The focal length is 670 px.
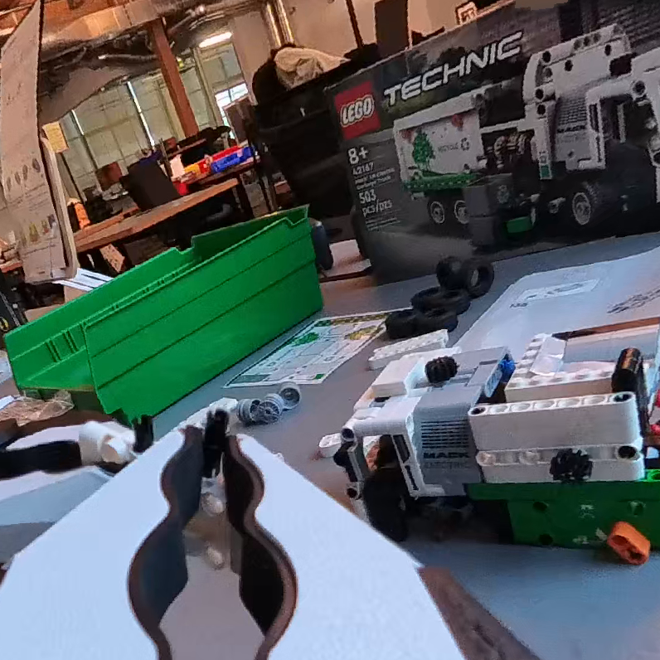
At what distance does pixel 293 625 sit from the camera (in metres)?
0.079

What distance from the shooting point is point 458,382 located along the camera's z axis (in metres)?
0.299

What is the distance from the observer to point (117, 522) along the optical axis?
9.6 centimetres

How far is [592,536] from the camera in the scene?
0.871ft

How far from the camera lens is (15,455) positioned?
0.671 ft
